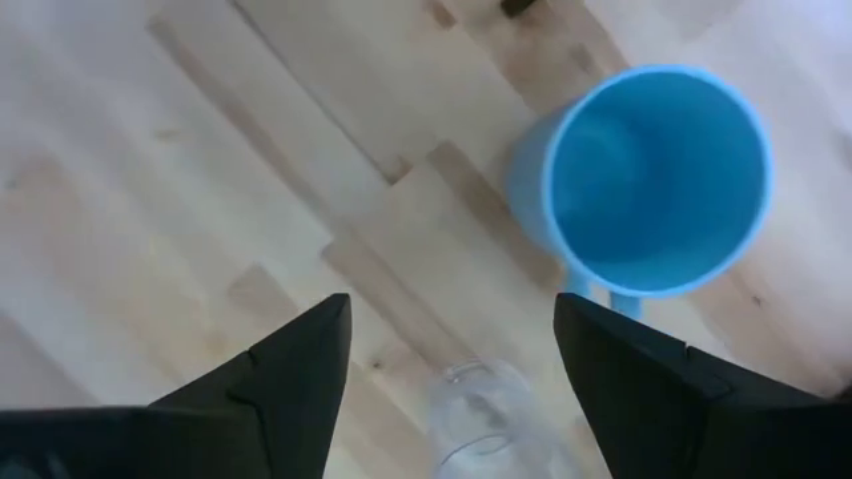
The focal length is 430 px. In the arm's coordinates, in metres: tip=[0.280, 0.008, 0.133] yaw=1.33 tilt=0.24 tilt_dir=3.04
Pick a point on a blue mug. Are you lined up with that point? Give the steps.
Blue mug: pixel (660, 180)
Where the gripper would land: (450, 237)
Gap right in the image ≈ 0.109 m
Gap up in the image ≈ 0.034 m
Image right, in the arm's axes = (cos(yaw), sin(yaw)) = (cos(1.33), sin(1.33)) = (0.238, 0.971)
Image up, in the arm's axes = (-sin(yaw), cos(yaw)) = (-0.971, 0.238)
Move = gap right · image right + gap up · image up = 0.109 · (0.238, 0.971) + 0.034 · (-0.971, 0.238) = (-0.007, 0.114) m
Target = tip + move = (0.280, 0.008) + (-0.007, 0.114) = (0.273, 0.122) m
Length of the move = √((-0.007)² + 0.114²) = 0.114 m
Lined up (within 0.02 m)? 0.114 ≥ 0.02, so no
